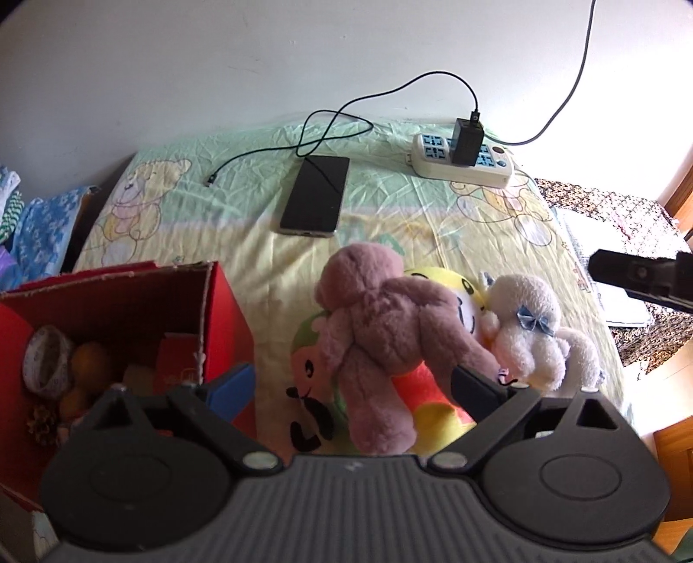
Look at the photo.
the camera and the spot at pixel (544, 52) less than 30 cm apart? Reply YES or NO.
NO.
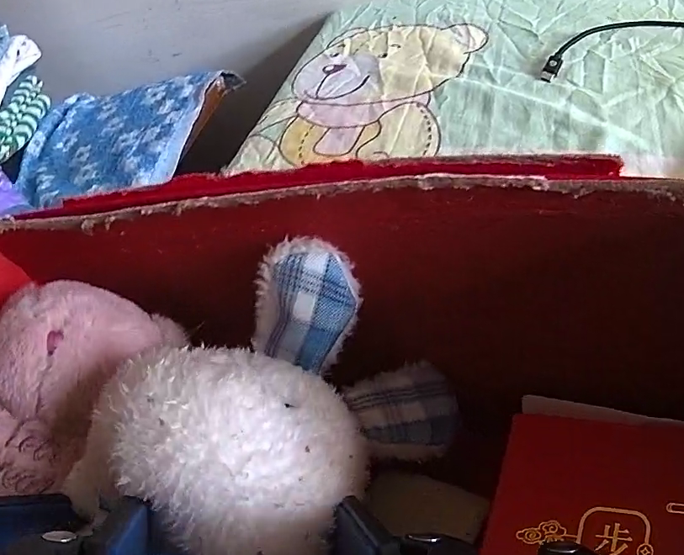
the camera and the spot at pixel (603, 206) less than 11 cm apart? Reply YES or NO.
NO.
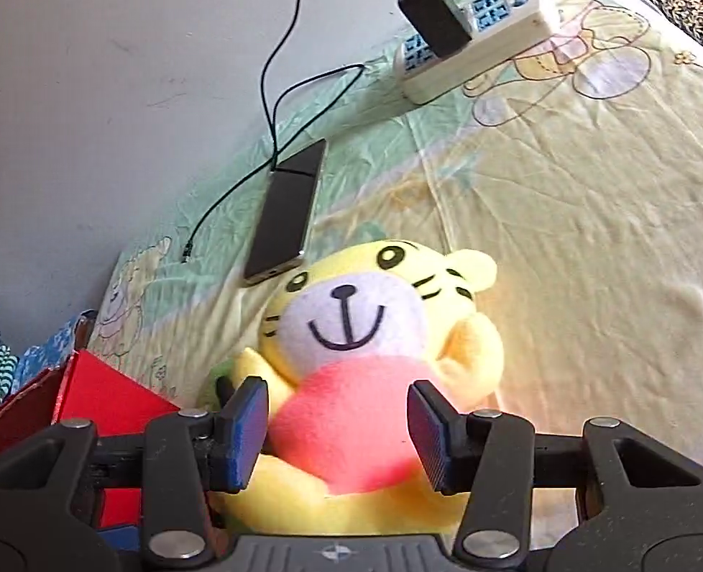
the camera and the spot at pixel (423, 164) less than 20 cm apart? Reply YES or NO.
NO.
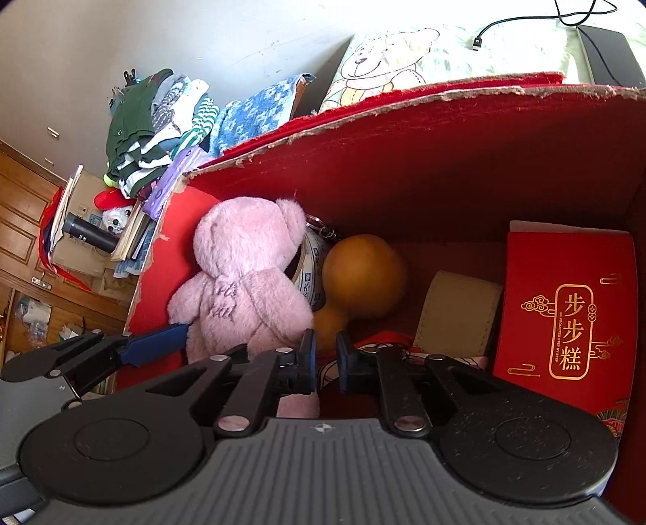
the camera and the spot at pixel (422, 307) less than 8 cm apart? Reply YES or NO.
NO.
